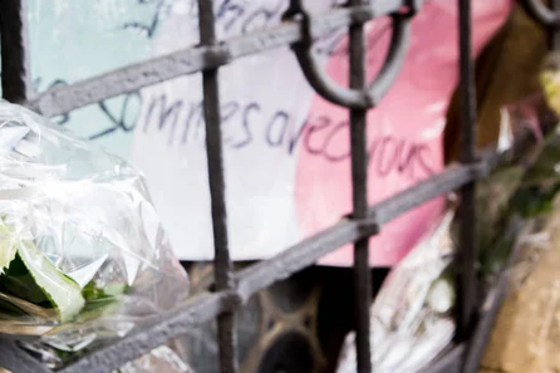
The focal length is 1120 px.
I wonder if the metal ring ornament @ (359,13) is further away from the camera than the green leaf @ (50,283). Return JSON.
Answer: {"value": true}
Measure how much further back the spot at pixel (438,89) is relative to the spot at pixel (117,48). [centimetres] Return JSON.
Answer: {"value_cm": 20.0}
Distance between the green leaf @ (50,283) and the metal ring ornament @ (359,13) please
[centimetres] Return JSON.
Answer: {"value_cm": 31.3}
